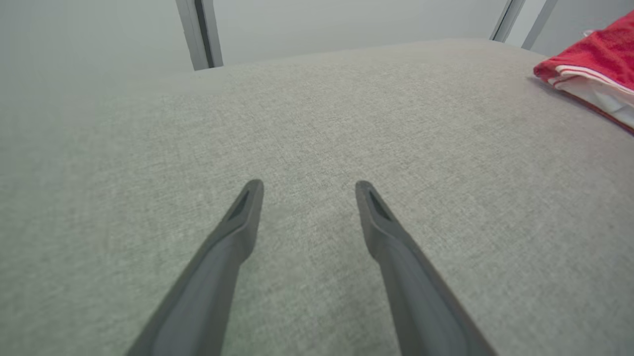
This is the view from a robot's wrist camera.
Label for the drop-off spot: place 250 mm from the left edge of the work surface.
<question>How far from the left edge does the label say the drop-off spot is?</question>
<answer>The label says it is 250 mm from the left edge.</answer>
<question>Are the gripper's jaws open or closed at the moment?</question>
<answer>They are open</answer>
<question>Out of the spot at pixel [48, 183] and the striped hem at [584, 70], which is closer in?</question>
<answer>spot at pixel [48, 183]</answer>
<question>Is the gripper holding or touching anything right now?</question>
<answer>No, nothing</answer>
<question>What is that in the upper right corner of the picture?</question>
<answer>It looks like a piece of folded red and white fabric.</answer>
